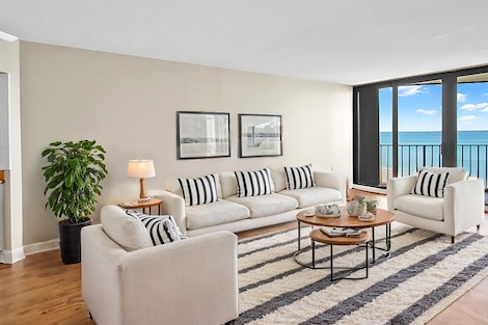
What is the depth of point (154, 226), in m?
2.330
